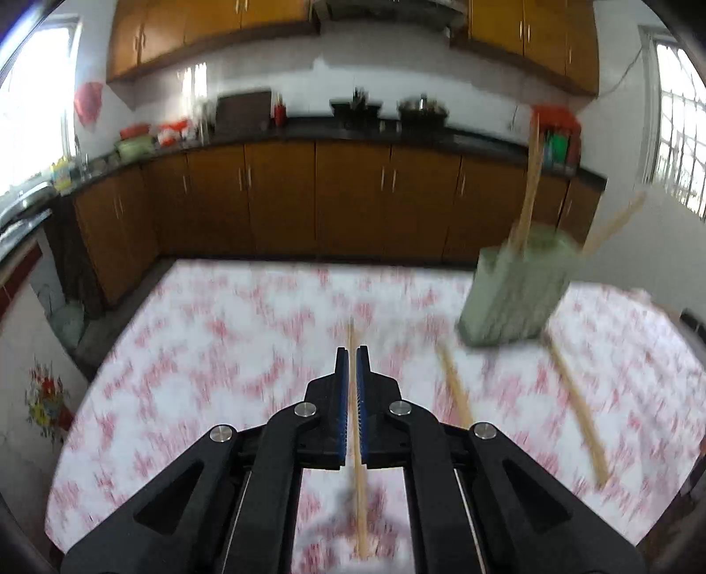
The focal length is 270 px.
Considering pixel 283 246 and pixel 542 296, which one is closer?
pixel 542 296

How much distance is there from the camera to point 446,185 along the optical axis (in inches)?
52.39

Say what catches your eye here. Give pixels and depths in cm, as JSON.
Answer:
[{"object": "holder", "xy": [516, 296], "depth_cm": 25.6}, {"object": "flowered tablecloth", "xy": [199, 375], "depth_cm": 25.7}, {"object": "wooden chopstick", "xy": [357, 477], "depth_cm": 18.8}]

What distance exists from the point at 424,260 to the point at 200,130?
5.961 ft

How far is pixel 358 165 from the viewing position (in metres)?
1.287

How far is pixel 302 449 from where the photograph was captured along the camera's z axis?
2.56 inches

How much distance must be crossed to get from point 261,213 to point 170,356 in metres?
1.299

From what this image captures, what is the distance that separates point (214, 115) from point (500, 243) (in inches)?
84.46

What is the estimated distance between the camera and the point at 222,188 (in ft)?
4.387

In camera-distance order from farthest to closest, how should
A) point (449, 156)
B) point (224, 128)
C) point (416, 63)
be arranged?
point (224, 128), point (416, 63), point (449, 156)

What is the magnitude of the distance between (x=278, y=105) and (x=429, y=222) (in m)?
1.259

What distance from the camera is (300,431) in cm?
7.1

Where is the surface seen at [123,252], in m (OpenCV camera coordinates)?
(-1.349, -0.204, 1.179)

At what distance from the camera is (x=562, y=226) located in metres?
1.401

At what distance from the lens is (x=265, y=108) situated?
1.501m

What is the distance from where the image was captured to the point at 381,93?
1.493 meters

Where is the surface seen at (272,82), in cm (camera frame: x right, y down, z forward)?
(-54.8, -140.9, 143.6)

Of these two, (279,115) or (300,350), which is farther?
(279,115)
